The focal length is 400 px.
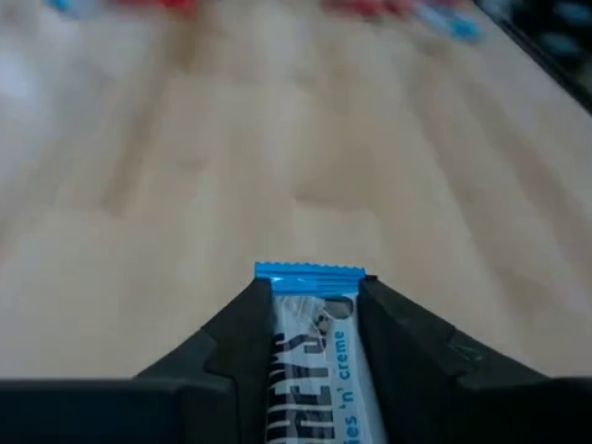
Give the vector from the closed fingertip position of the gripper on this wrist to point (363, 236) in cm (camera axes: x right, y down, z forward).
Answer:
(2.8, -1.3, 9.1)

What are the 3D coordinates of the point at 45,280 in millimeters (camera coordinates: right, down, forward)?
(-106, 25, 163)

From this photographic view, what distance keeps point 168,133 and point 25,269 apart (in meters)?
0.12

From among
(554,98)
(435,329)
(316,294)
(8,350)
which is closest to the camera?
(435,329)

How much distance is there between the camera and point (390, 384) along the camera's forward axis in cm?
7.9

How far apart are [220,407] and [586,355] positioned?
177 mm

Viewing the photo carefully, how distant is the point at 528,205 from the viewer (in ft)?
0.75

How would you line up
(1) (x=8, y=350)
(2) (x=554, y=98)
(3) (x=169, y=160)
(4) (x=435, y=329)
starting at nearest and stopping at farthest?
(4) (x=435, y=329) < (1) (x=8, y=350) < (3) (x=169, y=160) < (2) (x=554, y=98)

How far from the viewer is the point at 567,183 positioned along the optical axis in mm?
248

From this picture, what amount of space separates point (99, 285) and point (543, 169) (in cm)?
26.1

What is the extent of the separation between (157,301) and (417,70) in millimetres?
287

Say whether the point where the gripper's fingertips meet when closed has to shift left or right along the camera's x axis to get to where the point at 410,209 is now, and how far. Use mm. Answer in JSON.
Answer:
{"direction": "right", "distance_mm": 56}

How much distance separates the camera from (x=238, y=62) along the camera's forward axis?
32.3 cm

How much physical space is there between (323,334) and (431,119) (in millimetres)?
232

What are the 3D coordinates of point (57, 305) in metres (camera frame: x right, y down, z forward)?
(-0.096, 0.034, 0.156)

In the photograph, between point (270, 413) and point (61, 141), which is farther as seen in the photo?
point (61, 141)

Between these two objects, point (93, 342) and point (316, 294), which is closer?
point (316, 294)

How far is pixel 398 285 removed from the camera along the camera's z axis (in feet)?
0.59

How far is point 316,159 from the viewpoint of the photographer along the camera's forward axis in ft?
0.79

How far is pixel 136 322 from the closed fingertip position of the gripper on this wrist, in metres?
0.08

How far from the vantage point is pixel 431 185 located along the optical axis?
233mm

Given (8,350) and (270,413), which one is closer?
(270,413)

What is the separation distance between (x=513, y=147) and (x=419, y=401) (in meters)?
0.25

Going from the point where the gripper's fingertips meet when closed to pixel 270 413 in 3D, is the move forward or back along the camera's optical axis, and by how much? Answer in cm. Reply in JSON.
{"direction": "back", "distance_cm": 2.7}

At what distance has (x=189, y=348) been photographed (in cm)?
6.7

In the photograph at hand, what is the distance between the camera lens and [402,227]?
8.16 inches

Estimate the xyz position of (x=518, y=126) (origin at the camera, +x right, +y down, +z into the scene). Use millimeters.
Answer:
(159, -68, 291)
